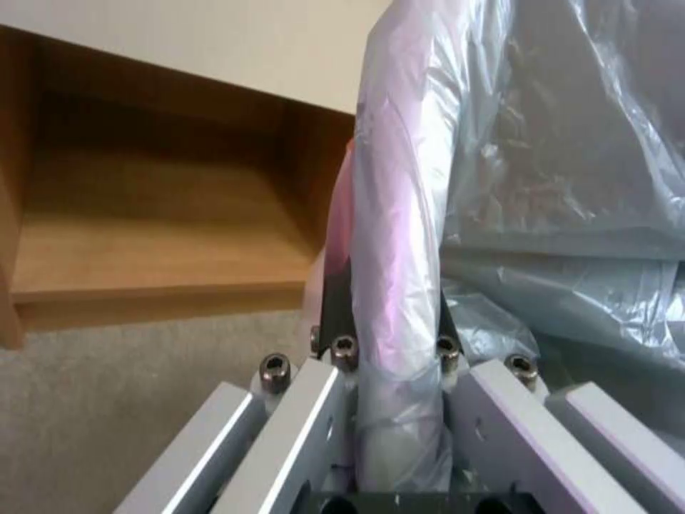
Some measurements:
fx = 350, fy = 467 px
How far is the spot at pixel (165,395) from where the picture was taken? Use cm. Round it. Roughly 42 cm.
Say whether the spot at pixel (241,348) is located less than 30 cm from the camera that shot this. No.
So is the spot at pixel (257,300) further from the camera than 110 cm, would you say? No.
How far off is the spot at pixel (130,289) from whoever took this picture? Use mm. Roughly 402 mm.
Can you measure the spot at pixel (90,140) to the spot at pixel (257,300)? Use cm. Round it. Roughly 30 cm.
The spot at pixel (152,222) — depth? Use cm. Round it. Roughly 47 cm.
